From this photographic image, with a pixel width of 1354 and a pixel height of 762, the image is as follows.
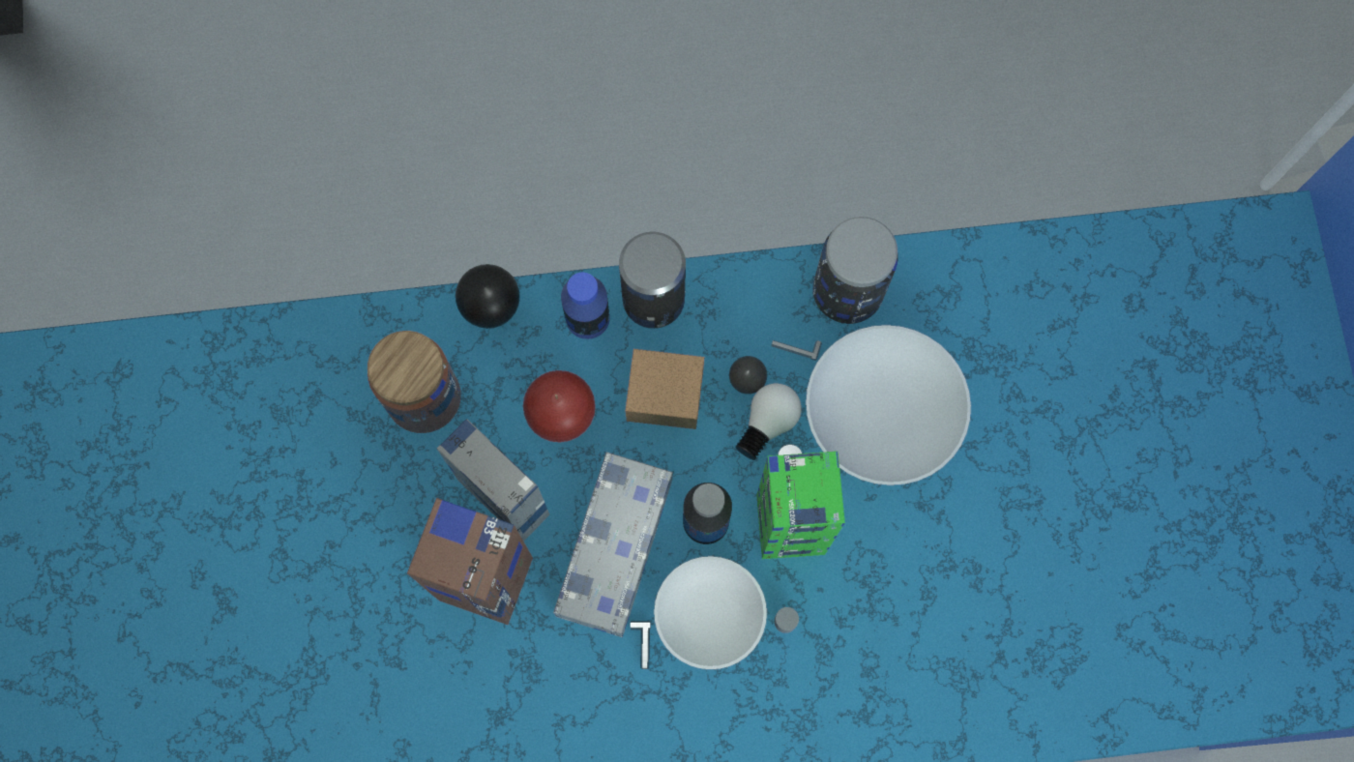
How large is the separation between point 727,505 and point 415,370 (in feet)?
1.07

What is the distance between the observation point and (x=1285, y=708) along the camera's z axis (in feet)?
5.11

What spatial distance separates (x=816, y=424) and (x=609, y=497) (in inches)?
8.78

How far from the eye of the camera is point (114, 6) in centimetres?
254.7

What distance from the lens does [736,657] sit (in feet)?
5.08

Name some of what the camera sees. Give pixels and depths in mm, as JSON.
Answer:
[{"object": "bottle", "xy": [585, 306], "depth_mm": 1571}, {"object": "bowl", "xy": [889, 404], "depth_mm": 1633}]

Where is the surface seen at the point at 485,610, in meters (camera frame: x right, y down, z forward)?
(-0.183, 0.219, 1.496)

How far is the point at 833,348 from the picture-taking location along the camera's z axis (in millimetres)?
1607

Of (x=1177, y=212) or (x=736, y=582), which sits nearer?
(x=736, y=582)

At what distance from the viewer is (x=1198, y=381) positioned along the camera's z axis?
1.65m

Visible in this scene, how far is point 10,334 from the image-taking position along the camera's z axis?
1.65m

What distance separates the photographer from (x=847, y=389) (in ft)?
5.37

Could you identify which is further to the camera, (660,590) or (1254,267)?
(1254,267)

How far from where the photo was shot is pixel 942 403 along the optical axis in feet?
5.32

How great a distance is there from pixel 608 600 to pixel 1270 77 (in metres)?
1.57

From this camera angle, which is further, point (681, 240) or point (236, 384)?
point (681, 240)

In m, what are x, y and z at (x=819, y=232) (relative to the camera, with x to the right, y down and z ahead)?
(0.222, -0.231, 2.450)

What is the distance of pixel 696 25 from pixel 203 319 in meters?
1.15
